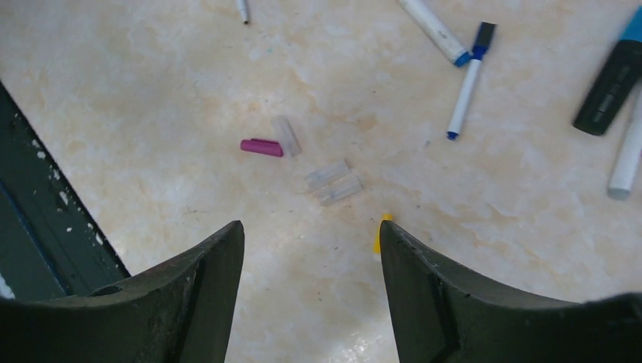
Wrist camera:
Q: What is the lateral distance, with direction, from the gripper tips to the white-blue pen?
A: Right by 12.7 centimeters.
Q: Forward gap along the gripper's pointing direction between gripper tips and the magenta cap?
A: 14.4 centimeters.
Q: What's the z-distance of the white-blue pen from the camera?
A: 28.0 centimeters.
